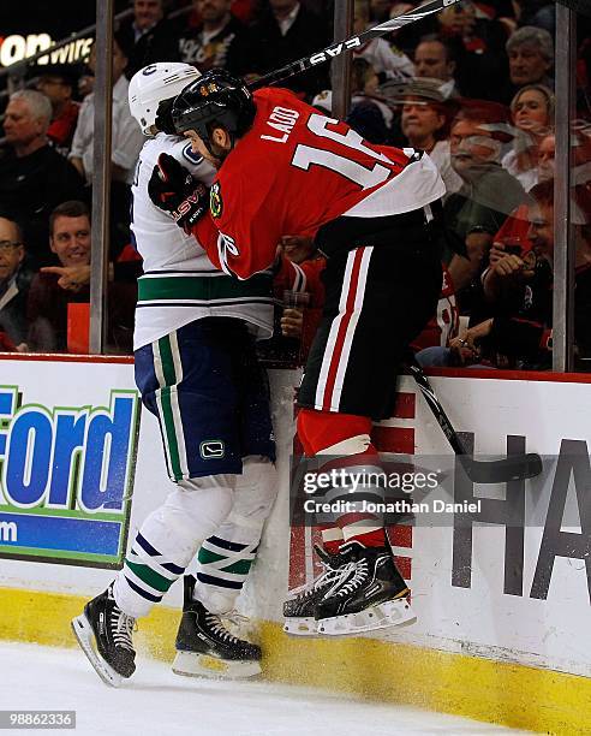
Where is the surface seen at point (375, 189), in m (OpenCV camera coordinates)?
(0.17, -0.37, 5.31)

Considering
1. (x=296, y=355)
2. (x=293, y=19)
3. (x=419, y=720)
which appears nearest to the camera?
(x=419, y=720)

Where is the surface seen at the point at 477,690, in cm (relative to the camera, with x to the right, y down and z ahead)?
(37, 66, 524)

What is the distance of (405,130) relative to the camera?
23.6 feet

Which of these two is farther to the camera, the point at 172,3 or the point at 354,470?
the point at 172,3

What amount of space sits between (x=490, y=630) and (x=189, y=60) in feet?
14.7

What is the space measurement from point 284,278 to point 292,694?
3.51 ft

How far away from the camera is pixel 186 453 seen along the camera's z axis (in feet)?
19.0

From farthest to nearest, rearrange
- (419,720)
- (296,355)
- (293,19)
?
(293,19), (296,355), (419,720)

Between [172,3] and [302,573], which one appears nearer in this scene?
[302,573]

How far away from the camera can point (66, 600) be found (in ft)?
22.5

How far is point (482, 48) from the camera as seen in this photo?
7.86m

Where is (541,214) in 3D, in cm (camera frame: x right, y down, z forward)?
(54, -34, 564)

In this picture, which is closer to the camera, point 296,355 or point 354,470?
point 354,470

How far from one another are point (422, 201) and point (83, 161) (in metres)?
2.42

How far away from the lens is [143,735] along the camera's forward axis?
16.4 feet

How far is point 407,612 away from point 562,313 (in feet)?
2.45

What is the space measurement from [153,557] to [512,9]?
10.4 ft

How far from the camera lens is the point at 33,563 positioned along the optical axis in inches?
277

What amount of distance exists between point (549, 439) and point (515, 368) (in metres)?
0.46

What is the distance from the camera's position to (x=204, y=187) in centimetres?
571

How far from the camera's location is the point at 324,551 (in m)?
5.57

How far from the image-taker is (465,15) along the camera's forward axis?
325 inches
